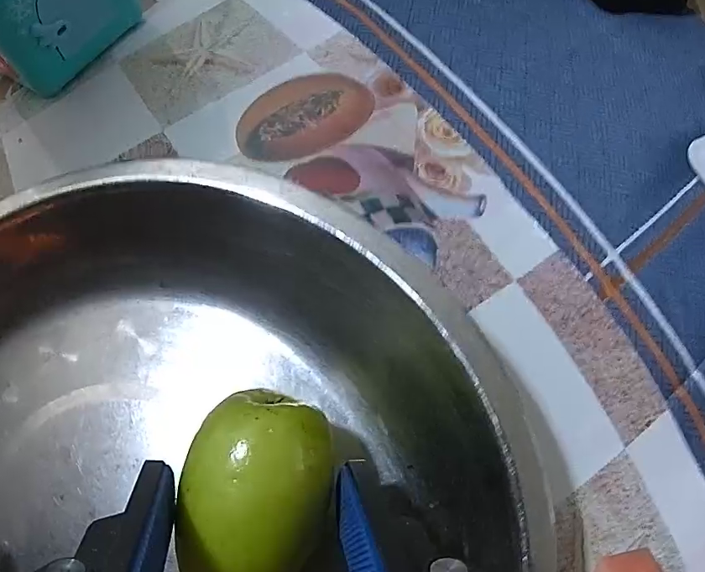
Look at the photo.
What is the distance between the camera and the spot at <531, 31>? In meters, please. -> I'd estimate 0.207 m.
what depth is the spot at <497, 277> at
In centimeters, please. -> 15.7 cm.
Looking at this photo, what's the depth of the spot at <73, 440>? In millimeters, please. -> Somewhere near 141 mm.
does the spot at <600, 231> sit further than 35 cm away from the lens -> No.
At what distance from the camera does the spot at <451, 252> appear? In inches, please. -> 6.3 in from the camera.
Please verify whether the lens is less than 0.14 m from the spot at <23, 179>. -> No.
